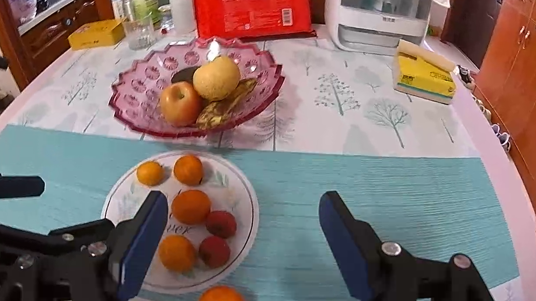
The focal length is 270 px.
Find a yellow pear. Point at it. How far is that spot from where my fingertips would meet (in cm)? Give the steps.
Where the fingertips would meet: pixel (245, 197), depth ≈ 12.9 cm
Yellow pear: pixel (216, 78), depth ≈ 37.8 cm
Ahead = object depth - fingertip depth = 37.8 - 12.9 = 24.9 cm
Right of the fingertips ≈ -3.9 cm
Down from the fingertips ≈ -10.1 cm
Straight-line distance = sqrt(ahead^2 + right^2 + down^2) = sqrt(24.9^2 + (-3.9)^2 + (-10.1)^2) = 27.2 cm
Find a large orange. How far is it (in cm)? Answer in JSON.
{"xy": [177, 254], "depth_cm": 23.8}
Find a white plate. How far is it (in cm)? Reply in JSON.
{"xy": [228, 189], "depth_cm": 33.5}
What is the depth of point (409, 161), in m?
0.348
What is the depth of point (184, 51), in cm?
50.6
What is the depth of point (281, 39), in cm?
65.2
